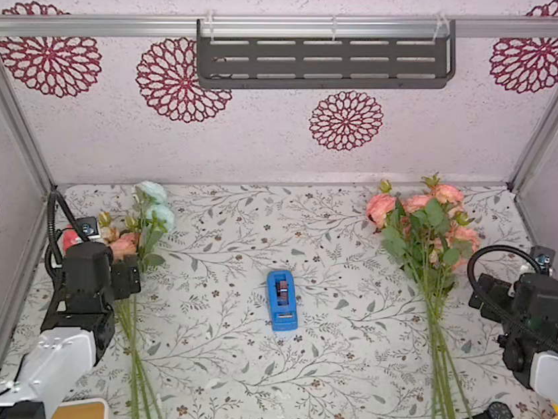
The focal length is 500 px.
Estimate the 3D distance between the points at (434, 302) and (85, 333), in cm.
68.5
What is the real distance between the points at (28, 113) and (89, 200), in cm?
23.7
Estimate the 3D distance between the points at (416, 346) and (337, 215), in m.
0.36
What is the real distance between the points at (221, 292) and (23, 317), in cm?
40.2
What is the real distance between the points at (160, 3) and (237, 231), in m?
0.50
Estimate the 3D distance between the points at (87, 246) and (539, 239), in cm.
104.6
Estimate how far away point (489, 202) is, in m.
1.21
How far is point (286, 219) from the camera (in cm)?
117.4
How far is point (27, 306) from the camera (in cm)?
102.9
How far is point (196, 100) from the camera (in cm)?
110.3
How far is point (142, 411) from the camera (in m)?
0.88
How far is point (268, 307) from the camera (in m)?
1.00
